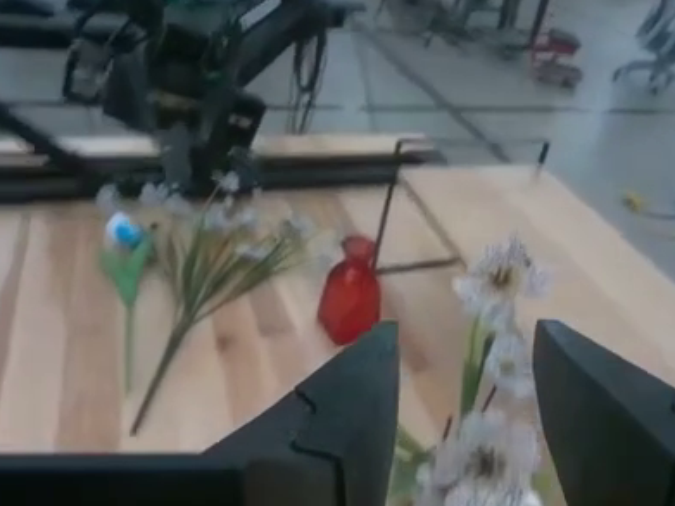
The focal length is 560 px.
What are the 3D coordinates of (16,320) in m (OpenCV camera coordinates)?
(-0.307, 0.065, 0.586)

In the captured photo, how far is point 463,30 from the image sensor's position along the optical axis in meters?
4.893

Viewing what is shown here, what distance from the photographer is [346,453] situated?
2.39 inches

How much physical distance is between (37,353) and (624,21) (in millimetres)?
5713

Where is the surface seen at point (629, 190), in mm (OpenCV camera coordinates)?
(1634, -349, 2943)

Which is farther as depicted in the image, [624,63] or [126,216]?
[624,63]

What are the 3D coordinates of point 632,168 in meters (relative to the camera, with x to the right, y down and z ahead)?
(1.786, -0.513, 3.174)

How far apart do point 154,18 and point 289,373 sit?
1.228 ft

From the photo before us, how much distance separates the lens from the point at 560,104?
153.96 inches

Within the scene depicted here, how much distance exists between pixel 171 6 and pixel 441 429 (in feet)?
1.576

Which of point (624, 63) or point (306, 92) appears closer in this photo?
point (306, 92)

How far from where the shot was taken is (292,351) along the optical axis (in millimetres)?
586

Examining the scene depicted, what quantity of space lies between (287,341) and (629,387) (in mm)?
537

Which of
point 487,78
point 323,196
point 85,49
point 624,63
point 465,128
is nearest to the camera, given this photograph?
point 85,49

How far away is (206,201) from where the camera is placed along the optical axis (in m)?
0.778

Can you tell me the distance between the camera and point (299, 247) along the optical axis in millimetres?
724

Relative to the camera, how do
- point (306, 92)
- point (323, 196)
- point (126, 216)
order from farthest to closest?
1. point (306, 92)
2. point (323, 196)
3. point (126, 216)

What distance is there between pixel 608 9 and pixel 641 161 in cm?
248.0

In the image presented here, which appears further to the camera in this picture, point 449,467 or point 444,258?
point 444,258

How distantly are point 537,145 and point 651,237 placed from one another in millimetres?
938

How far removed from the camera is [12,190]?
29.20 inches

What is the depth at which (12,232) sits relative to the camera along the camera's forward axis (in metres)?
0.697

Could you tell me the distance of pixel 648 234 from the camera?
2.590m
